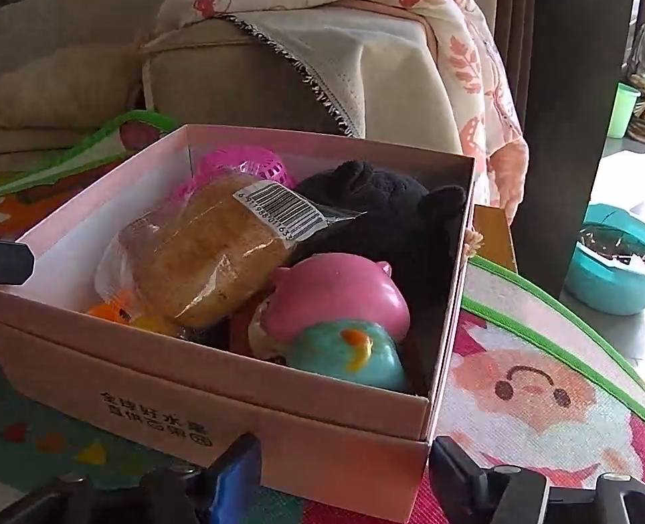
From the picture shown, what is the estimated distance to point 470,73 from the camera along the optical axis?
43.0 cm

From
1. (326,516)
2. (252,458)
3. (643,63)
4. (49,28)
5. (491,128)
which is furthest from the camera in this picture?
(643,63)

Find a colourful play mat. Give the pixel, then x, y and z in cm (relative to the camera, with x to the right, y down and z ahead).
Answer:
(557, 411), at (10.9, 6.7, 20.6)

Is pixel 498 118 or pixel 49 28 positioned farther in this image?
pixel 49 28

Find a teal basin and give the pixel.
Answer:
(620,257)

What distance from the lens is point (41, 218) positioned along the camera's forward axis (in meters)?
0.37

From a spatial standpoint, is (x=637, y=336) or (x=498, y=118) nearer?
(x=498, y=118)

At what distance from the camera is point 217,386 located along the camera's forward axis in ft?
0.44

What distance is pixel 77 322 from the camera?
0.472 feet

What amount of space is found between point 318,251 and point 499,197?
1.866ft

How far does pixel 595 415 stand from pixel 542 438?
0.04 m

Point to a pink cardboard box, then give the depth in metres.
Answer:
(202, 391), 0.136 metres

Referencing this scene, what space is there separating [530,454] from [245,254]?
0.15 m

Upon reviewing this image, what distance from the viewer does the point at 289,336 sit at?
6.74 inches

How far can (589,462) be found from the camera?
7.19 inches

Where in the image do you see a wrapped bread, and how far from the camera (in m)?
(202, 257), 0.208 m

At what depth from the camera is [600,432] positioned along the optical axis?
19.8cm

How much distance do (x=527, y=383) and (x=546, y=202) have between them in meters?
0.83

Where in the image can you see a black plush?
[389,210]

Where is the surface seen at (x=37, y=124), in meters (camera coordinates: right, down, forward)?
(-0.430, -0.221, 0.651)

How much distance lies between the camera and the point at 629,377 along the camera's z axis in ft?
0.84

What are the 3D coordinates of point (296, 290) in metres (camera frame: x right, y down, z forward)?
(-0.009, 0.010, 0.178)
